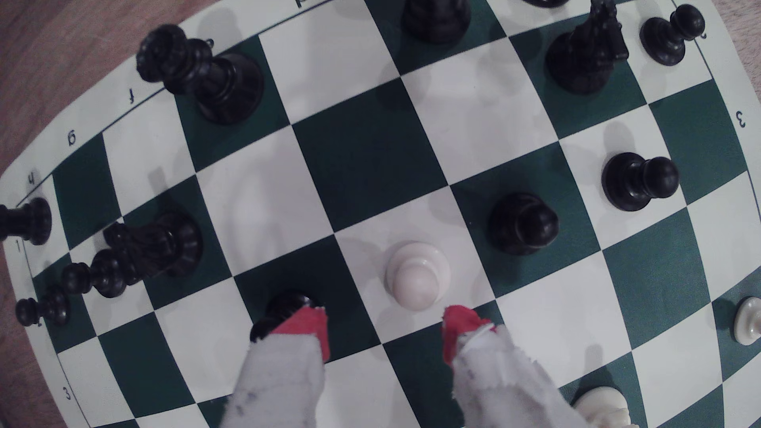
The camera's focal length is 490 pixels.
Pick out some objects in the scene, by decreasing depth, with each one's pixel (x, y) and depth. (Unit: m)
black chess pawn: [54, 306]; 0.148 m
black chess pawn: [110, 271]; 0.146 m
green and white chessboard: [381, 174]; 0.146 m
black chess pawn: [31, 222]; 0.144 m
black chess pawn: [284, 304]; 0.141 m
white chess piece: [418, 274]; 0.139 m
black chess pawn: [172, 245]; 0.136 m
black chess knight: [171, 245]; 0.136 m
black chess pawn: [226, 88]; 0.135 m
black chess pawn: [663, 40]; 0.130 m
black chess pawn: [630, 181]; 0.130 m
black chess pawn: [582, 60]; 0.124 m
black chess pawn: [520, 223]; 0.117 m

